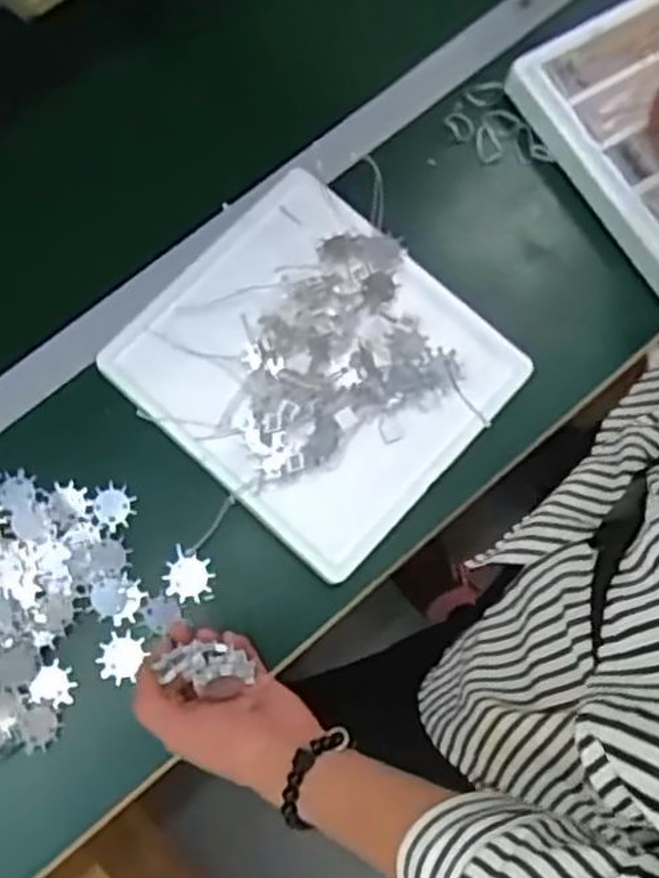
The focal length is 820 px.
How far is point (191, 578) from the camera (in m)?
0.655
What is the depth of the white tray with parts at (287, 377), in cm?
68.0
